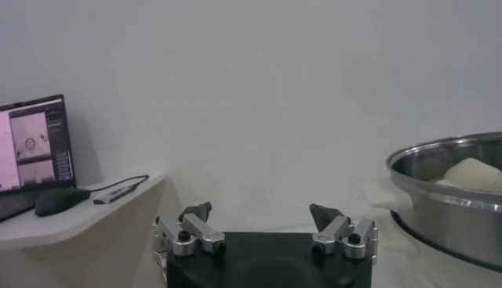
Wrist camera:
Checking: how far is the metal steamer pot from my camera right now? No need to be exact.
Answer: 24 cm
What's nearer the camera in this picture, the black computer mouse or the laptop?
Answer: the black computer mouse
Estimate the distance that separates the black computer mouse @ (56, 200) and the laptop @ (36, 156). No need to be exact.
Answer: 30 cm
